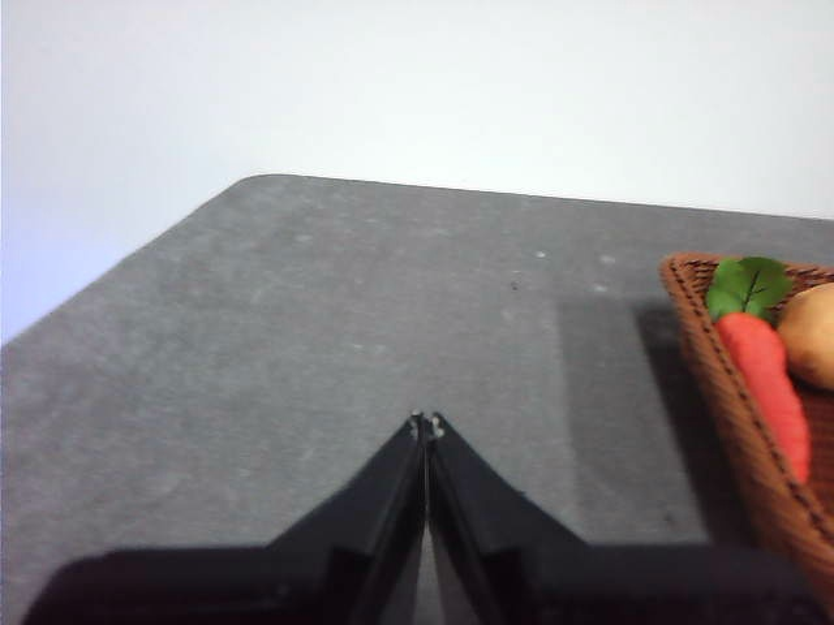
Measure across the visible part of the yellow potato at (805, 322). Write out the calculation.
Actual size: about 5.8 cm
Endpoints: (805, 291), (805, 380)
Size in pixels = 380 - 291 = 89 px
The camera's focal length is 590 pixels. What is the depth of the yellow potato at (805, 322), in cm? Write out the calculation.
Depth = focal length * actual size / size in pixels = 590 * 5.8 / 89 = 38.4 cm
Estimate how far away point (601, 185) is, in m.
0.736
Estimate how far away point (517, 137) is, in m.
0.715
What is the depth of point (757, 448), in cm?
24.7
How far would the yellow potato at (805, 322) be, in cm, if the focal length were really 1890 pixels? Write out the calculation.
Depth = focal length * actual size / size in pixels = 1890 * 5.8 / 89 = 123.2 cm
